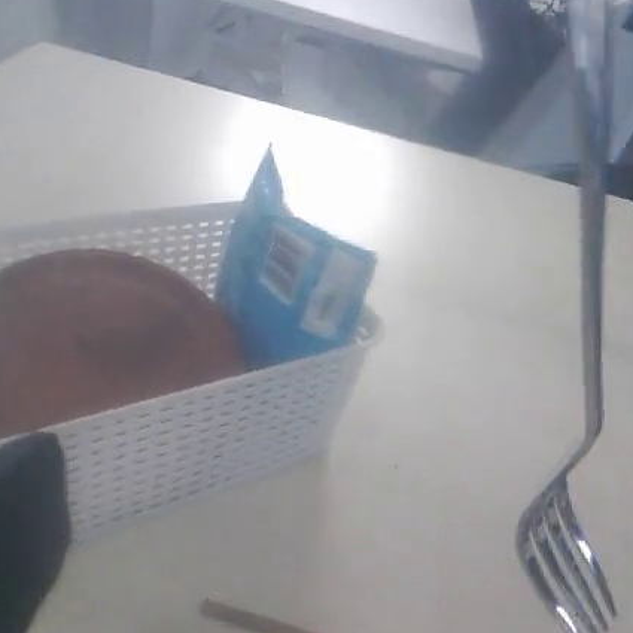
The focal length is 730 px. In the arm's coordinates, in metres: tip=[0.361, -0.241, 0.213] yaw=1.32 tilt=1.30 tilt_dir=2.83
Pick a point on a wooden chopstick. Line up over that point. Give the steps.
Wooden chopstick: at (283, 632)
Going straight down, the gripper lands: below the picture
Offset right in the picture ≈ 0.003 m
Offset up in the picture ≈ 0.107 m
Picture right, in the arm's axes = (cos(yaw), sin(yaw)) = (cos(1.32), sin(1.32)) = (0.248, 0.969)
Picture up, in the arm's axes = (-sin(yaw), cos(yaw)) = (-0.969, 0.248)
Move = offset right × picture right + offset up × picture up = 0.003 × (0.248, 0.969) + 0.107 × (-0.969, 0.248) = (-0.103, 0.029) m
New position = tip + move = (0.361, -0.241) + (-0.103, 0.029) = (0.258, -0.212) m
Length of the move = √((-0.103)² + 0.029²) = 0.107 m
Lined up to begin with (within 0.02 m)? 0.107 ≥ 0.02, so no
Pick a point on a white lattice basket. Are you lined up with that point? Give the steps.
White lattice basket: at (145, 456)
Going straight down, the gripper lands: below the picture
Offset right in the picture ≈ -0.071 m
Offset up in the picture ≈ 0.152 m
Picture right, in the arm's axes = (cos(yaw), sin(yaw)) = (cos(1.32), sin(1.32)) = (0.248, 0.969)
Picture up, in the arm's axes = (-sin(yaw), cos(yaw)) = (-0.969, 0.248)
Move = offset right × picture right + offset up × picture up = -0.071 × (0.248, 0.969) + 0.152 × (-0.969, 0.248) = (-0.165, -0.031) m
New position = tip + move = (0.361, -0.241) + (-0.165, -0.031) = (0.196, -0.272) m
Length of the move = √((-0.165)² + (-0.031)²) = 0.168 m
Lined up (within 0.02 m)? 0.168 ≥ 0.02, so no
